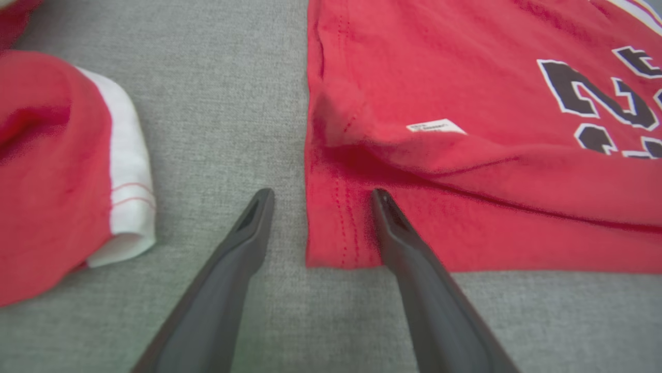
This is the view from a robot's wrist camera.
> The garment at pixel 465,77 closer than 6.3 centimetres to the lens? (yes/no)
No
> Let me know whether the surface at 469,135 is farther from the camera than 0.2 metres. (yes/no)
No
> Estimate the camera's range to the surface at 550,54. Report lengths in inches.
That's 6.4 inches.
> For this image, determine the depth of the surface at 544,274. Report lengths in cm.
Somewhere near 10.1 centimetres.
